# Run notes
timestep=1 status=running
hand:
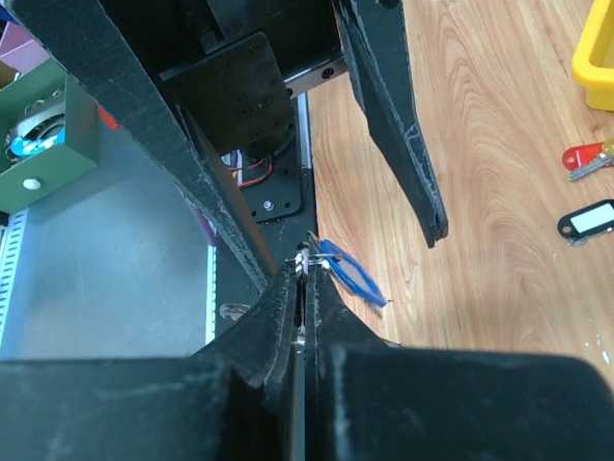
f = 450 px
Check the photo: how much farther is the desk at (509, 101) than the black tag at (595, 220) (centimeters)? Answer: Close to 6.6 cm.
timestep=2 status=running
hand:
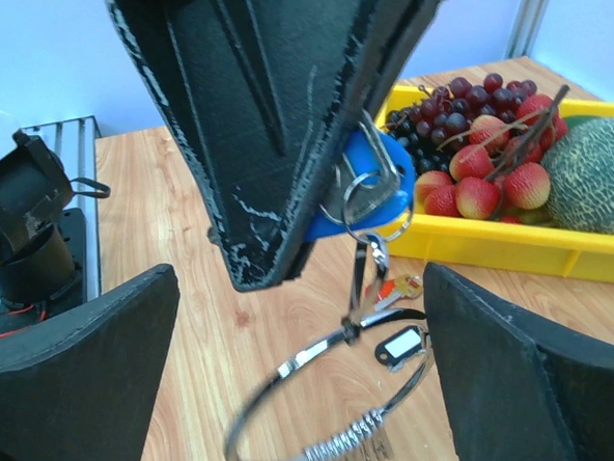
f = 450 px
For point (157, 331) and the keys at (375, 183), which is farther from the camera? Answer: Probably point (157, 331).
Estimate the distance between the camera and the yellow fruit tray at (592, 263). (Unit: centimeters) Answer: 39.0 cm or so.
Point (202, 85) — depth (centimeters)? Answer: I'd estimate 10.1 cm.
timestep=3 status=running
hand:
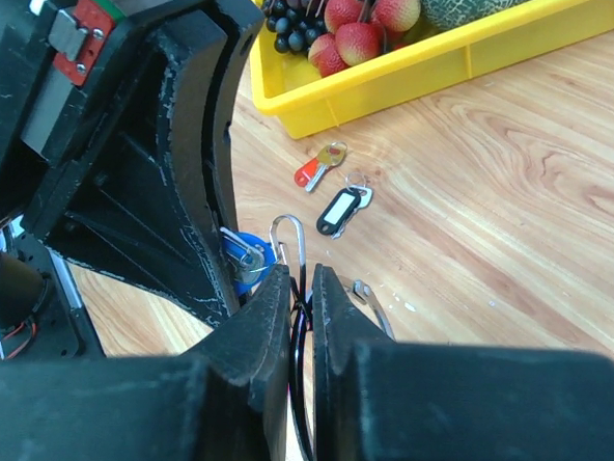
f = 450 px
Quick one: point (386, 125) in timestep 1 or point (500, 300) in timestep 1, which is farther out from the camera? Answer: It would be point (500, 300) in timestep 1.
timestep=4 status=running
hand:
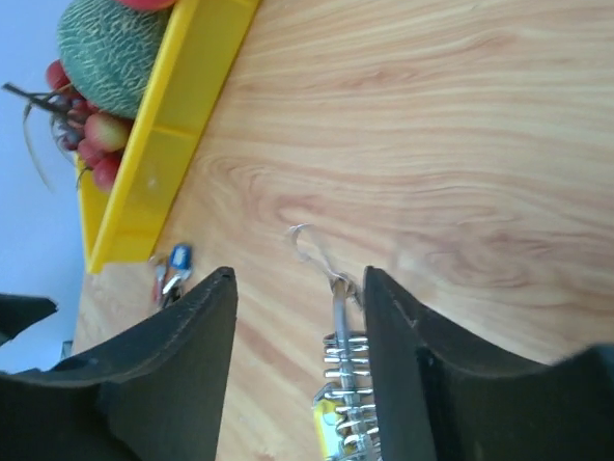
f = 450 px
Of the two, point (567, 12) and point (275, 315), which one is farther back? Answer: It would be point (275, 315).
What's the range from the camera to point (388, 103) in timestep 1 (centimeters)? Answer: About 14.1 cm from the camera.
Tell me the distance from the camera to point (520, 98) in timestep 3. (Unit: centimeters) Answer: Roughly 37.6 cm.
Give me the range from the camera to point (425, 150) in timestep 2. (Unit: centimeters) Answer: Approximately 49.3 cm.
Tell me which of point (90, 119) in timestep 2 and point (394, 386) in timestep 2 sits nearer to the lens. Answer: That's point (394, 386) in timestep 2.
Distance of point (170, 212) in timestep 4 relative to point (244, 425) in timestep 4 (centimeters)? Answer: Approximately 23.5 cm.
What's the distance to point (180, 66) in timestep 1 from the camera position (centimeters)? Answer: 15.5 cm, roughly.
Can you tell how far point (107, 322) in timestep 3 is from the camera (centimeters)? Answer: 40.3 cm or so.
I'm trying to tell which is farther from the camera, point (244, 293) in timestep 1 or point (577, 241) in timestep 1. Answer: That would be point (244, 293) in timestep 1.
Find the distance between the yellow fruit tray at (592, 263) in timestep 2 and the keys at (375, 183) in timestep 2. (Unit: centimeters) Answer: Estimated: 37.7 cm.
